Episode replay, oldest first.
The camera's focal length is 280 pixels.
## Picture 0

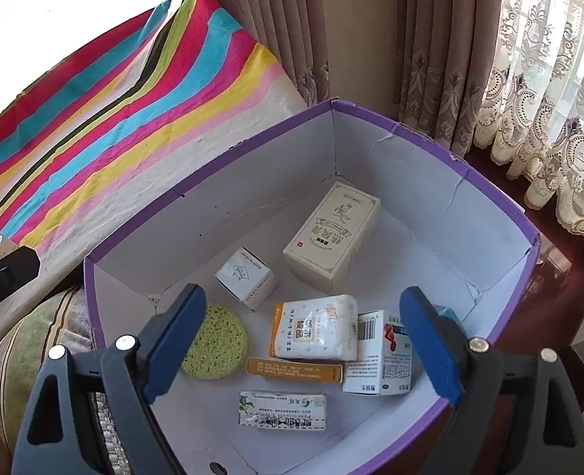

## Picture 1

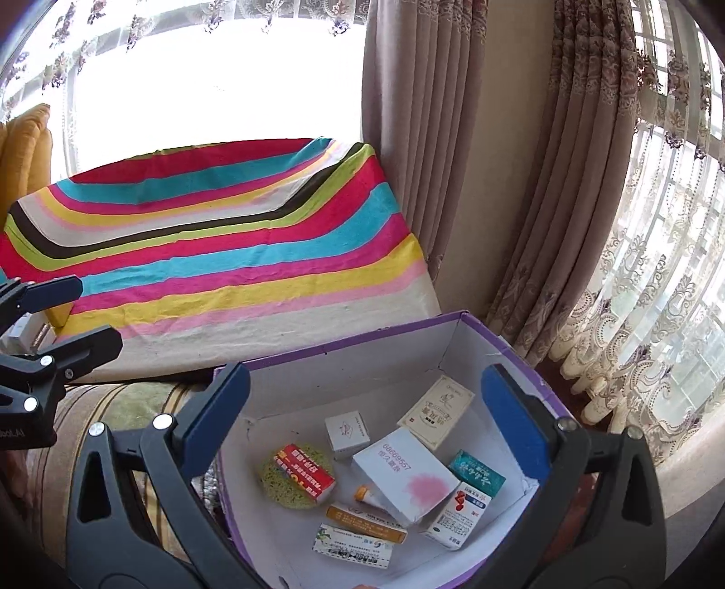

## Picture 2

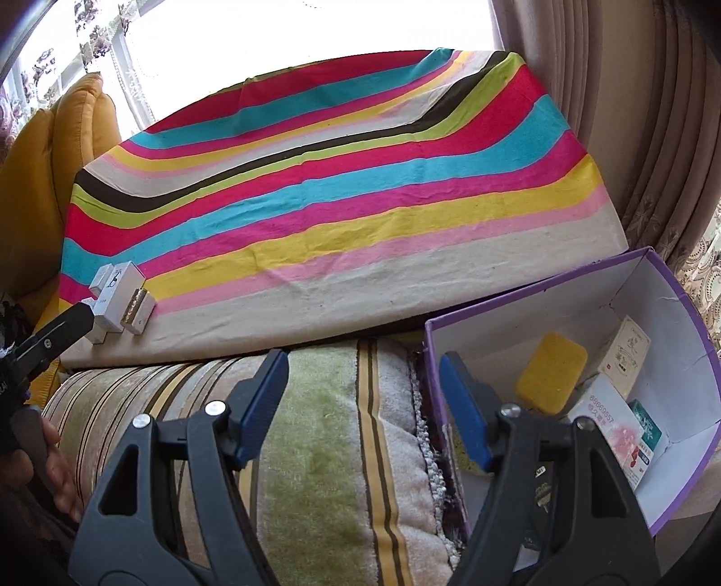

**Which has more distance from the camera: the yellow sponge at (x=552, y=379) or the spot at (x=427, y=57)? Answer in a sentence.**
Between the spot at (x=427, y=57) and the yellow sponge at (x=552, y=379), the more distant from the lens is the spot at (x=427, y=57).

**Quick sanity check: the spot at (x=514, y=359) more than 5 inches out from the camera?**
yes

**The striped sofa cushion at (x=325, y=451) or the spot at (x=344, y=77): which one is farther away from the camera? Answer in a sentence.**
Between the striped sofa cushion at (x=325, y=451) and the spot at (x=344, y=77), the more distant from the lens is the spot at (x=344, y=77).

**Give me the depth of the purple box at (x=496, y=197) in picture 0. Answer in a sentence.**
Looking through the camera, the purple box at (x=496, y=197) in picture 0 is about 6.8 inches away.

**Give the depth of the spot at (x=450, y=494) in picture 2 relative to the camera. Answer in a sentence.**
The camera sees the spot at (x=450, y=494) in picture 2 at a depth of 4.7 inches.

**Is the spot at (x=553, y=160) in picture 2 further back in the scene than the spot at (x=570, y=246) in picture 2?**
yes

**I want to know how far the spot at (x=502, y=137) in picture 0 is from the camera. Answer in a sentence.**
The camera is separated from the spot at (x=502, y=137) in picture 0 by 27.6 inches.

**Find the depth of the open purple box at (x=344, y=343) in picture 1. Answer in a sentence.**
The distance between the lens and the open purple box at (x=344, y=343) in picture 1 is 11.1 inches.

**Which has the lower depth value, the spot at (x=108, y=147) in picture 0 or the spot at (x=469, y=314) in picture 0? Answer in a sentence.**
For the spot at (x=108, y=147) in picture 0 versus the spot at (x=469, y=314) in picture 0, closer to the camera is the spot at (x=469, y=314) in picture 0.

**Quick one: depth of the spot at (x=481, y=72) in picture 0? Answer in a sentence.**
The camera is separated from the spot at (x=481, y=72) in picture 0 by 20.8 inches.

